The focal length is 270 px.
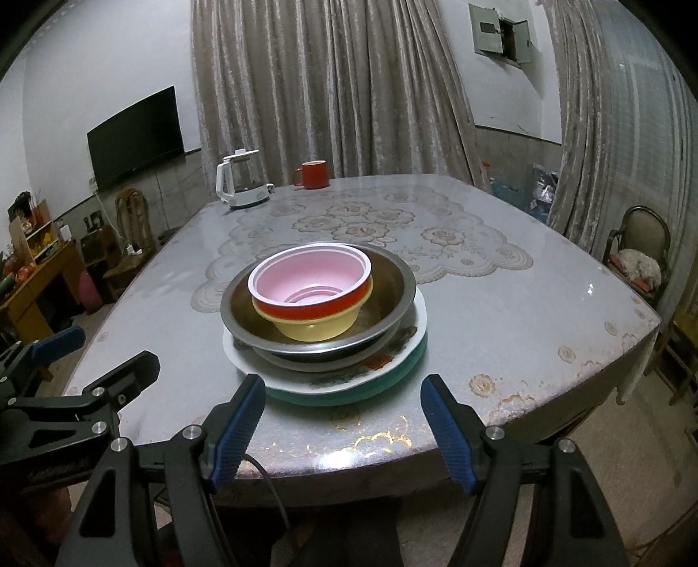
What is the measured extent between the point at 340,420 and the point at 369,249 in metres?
0.177

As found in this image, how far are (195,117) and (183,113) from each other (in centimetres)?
12.1

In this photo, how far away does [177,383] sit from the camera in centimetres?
23.2

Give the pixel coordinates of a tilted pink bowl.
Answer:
[311,283]

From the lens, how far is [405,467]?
17.6 cm

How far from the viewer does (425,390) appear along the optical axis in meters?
0.109

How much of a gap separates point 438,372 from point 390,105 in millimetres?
2039

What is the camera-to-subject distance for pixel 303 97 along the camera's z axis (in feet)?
5.152

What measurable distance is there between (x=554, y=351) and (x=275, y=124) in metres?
2.036

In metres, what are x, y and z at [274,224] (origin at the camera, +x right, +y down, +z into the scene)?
(-0.170, -0.136, 0.599)

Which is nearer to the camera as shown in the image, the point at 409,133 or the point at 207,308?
the point at 207,308

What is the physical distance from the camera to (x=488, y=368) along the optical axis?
0.228m

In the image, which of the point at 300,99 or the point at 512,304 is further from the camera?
the point at 300,99

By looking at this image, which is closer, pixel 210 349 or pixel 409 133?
pixel 210 349

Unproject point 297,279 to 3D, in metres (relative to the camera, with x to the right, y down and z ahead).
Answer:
(-0.057, -0.004, 0.299)

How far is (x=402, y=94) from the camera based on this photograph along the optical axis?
5.341ft

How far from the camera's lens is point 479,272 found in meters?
0.373

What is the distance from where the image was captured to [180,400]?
0.702 ft

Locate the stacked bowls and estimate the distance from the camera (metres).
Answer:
(324, 313), 0.213 metres
